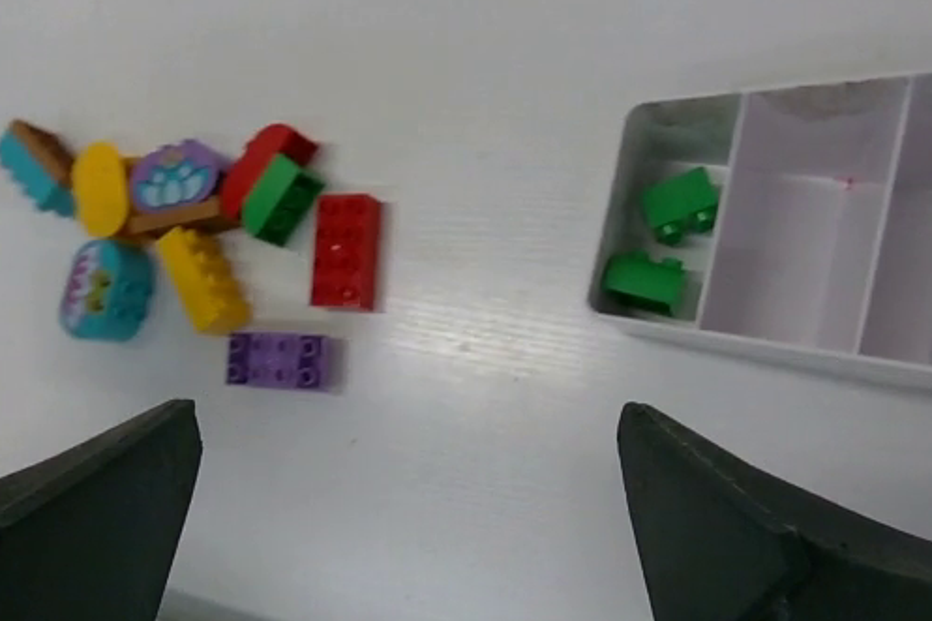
If horizontal pixel positions are counted from the image's right edge, is the yellow brick near (207, 287)'s value larger or smaller than the gripper's?
larger

Which way should the gripper drift, right or left, to bump into the white compartment tray near (916, 284)?
right

